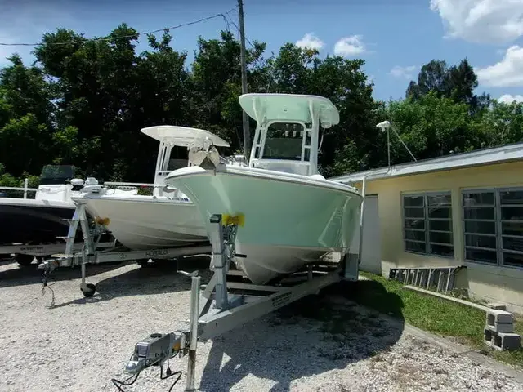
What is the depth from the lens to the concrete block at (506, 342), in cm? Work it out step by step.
Edge pixels: (491, 342), (521, 342)
True size across the view ≈ 29.7 cm
Size in the image = 521 - 491 = 30 px
Focal length ≈ 410 px
Depth = focal length · true size / size in the image = 410 · 29.7 / 30 = 405.9 cm
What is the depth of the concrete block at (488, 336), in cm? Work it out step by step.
Edge pixels: (489, 328), (489, 345)
True size across the view ≈ 18.1 cm
Size in the image = 345 - 328 = 17 px
Depth = focal length · true size / size in the image = 410 · 18.1 / 17 = 436.5 cm
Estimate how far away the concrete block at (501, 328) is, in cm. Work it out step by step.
Edge pixels: (485, 328), (514, 328)
True size across the view ≈ 30.0 cm
Size in the image = 514 - 485 = 29 px
Depth = focal length · true size / size in the image = 410 · 30.0 / 29 = 424.1 cm
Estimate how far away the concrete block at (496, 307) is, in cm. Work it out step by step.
Edge pixels: (487, 305), (506, 307)
True size across the view ≈ 21.3 cm
Size in the image = √((506 - 487)² + (307 - 305)²) = 19 px
Depth = focal length · true size / size in the image = 410 · 21.3 / 19 = 459.6 cm
